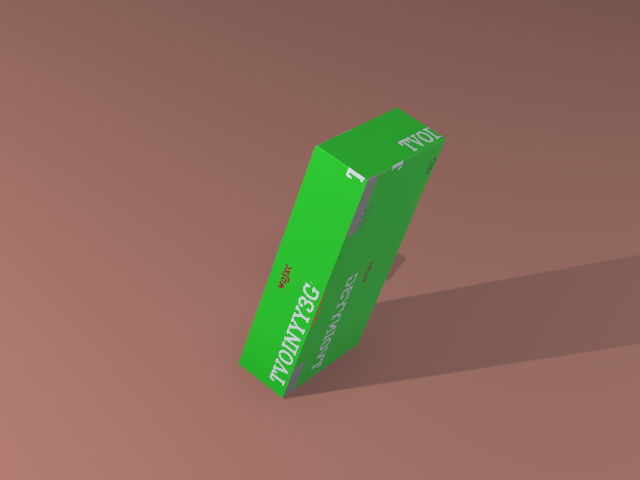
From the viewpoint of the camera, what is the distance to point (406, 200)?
75.9 centimetres

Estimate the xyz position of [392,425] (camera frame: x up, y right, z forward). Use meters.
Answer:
(-0.124, 0.048, 0.799)

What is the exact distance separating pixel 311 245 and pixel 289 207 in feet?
0.786

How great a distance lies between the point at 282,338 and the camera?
2.522 feet

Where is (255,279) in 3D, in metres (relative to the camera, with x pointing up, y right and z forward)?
(-0.029, -0.047, 0.878)

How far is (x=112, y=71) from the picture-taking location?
41.23 inches

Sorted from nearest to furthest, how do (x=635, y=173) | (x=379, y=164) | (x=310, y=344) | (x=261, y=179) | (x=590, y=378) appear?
(x=379, y=164) → (x=310, y=344) → (x=590, y=378) → (x=261, y=179) → (x=635, y=173)

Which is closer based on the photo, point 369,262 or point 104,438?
point 104,438

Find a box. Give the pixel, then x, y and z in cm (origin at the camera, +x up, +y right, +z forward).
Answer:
(339,247), at (-0.4, 1.2, 71.4)

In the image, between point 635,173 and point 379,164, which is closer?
point 379,164

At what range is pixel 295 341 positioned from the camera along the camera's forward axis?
76.3 centimetres

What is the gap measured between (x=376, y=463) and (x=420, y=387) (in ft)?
0.289

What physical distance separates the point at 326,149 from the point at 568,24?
824mm

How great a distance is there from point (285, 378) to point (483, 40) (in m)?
0.665

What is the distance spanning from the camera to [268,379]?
0.789 meters

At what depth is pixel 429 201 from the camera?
1.033 meters

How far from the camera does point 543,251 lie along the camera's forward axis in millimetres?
1025

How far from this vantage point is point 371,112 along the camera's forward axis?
112.7cm
